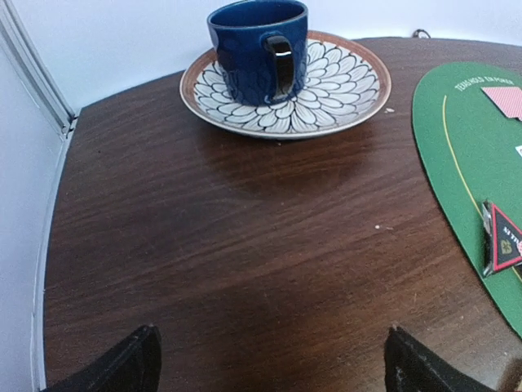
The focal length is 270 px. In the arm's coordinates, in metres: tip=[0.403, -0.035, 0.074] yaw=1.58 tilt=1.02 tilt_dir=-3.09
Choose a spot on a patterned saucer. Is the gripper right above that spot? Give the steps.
Patterned saucer: at (343, 91)
Going straight down, the gripper lands at: (279, 354)
Offset right in the picture ≈ 0.071 m
Offset up in the picture ≈ 0.235 m
Picture right, in the arm's axes = (cos(yaw), sin(yaw)) = (cos(1.58), sin(1.58)) = (-0.009, 1.000)
Picture up, in the arm's axes = (-sin(yaw), cos(yaw)) = (-1.000, -0.009)
Move = offset right × picture right + offset up × picture up = 0.071 × (-0.009, 1.000) + 0.235 × (-1.000, -0.009) = (-0.236, 0.069) m
Target = tip + move = (0.403, -0.035) + (-0.236, 0.069) = (0.167, 0.034) m
Length of the move = √((-0.236)² + 0.069²) = 0.246 m
Lined up (within 0.02 m)? 0.246 ≥ 0.02, so no
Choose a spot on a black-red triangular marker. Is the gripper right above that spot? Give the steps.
Black-red triangular marker: at (504, 239)
Going straight down, the gripper lands at: (279, 354)
Offset right in the picture ≈ 0.177 m
Offset up in the picture ≈ 0.057 m
Picture right, in the arm's axes = (cos(yaw), sin(yaw)) = (cos(1.58), sin(1.58)) = (-0.009, 1.000)
Picture up, in the arm's axes = (-sin(yaw), cos(yaw)) = (-1.000, -0.009)
Move = offset right × picture right + offset up × picture up = 0.177 × (-0.009, 1.000) + 0.057 × (-1.000, -0.009) = (-0.059, 0.176) m
Target = tip + move = (0.403, -0.035) + (-0.059, 0.176) = (0.344, 0.141) m
Length of the move = √((-0.059)² + 0.176²) = 0.186 m
Lined up (within 0.02 m)? 0.186 ≥ 0.02, so no
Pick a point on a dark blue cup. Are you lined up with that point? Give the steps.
Dark blue cup: at (260, 49)
Going straight down, the gripper lands at: (279, 354)
Offset right in the picture ≈ -0.008 m
Offset up in the picture ≈ 0.199 m
Picture right, in the arm's axes = (cos(yaw), sin(yaw)) = (cos(1.58), sin(1.58)) = (-0.009, 1.000)
Picture up, in the arm's axes = (-sin(yaw), cos(yaw)) = (-1.000, -0.009)
Move = offset right × picture right + offset up × picture up = -0.008 × (-0.009, 1.000) + 0.199 × (-1.000, -0.009) = (-0.199, -0.010) m
Target = tip + move = (0.403, -0.035) + (-0.199, -0.010) = (0.204, -0.045) m
Length of the move = √((-0.199)² + (-0.010)²) = 0.199 m
Lined up (within 0.02 m)? 0.199 ≥ 0.02, so no
